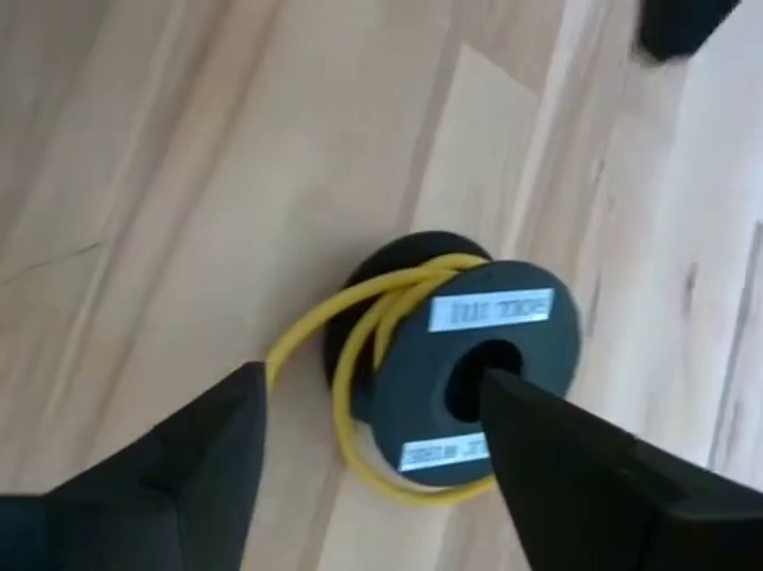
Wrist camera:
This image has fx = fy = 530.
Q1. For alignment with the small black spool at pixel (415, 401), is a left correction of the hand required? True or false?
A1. false

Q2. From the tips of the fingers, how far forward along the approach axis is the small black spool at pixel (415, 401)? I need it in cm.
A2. 2.3cm

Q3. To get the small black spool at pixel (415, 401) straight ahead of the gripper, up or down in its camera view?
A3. down

